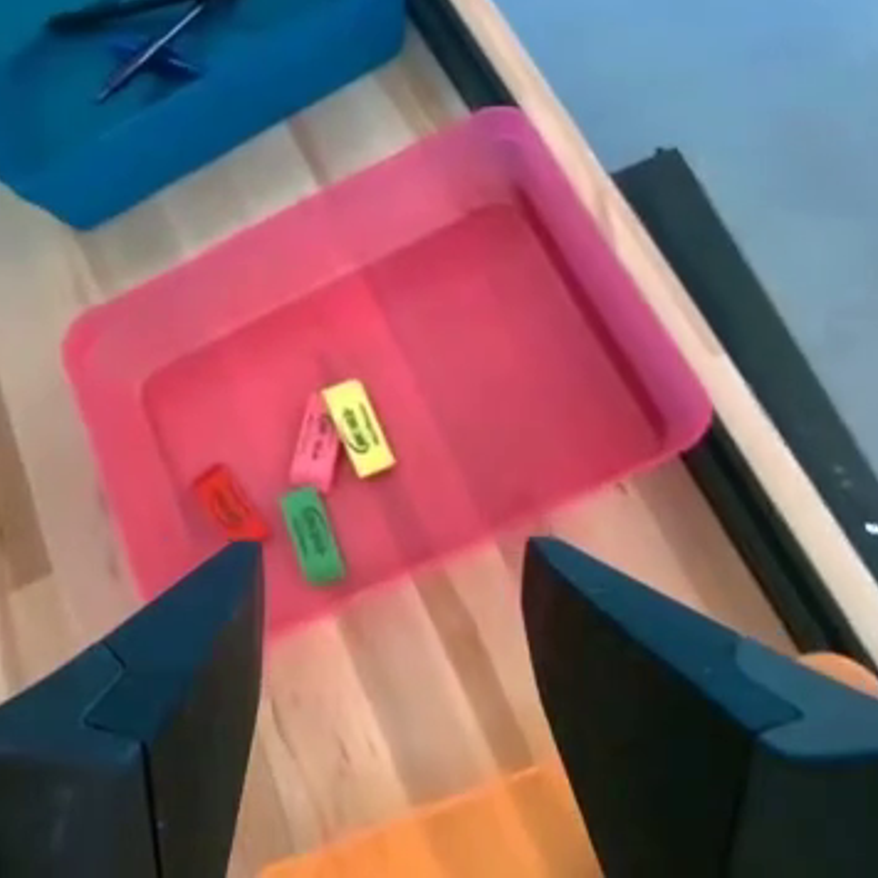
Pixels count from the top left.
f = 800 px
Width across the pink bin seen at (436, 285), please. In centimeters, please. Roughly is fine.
26 cm.
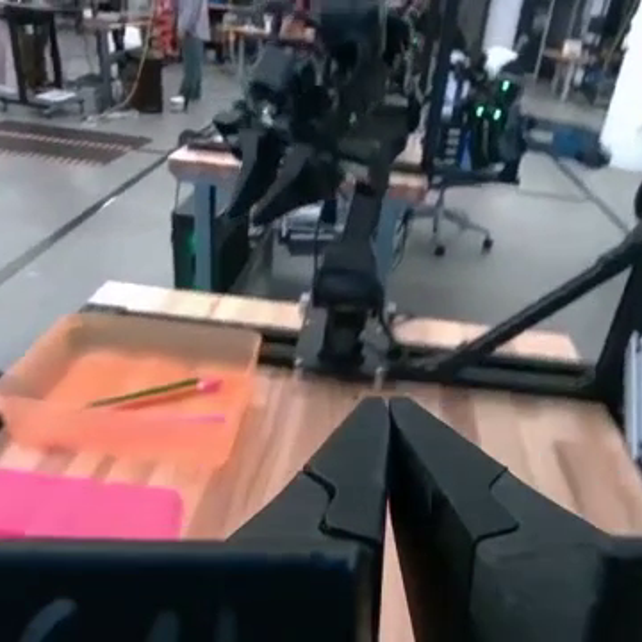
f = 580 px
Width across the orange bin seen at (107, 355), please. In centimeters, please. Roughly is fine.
27 cm.
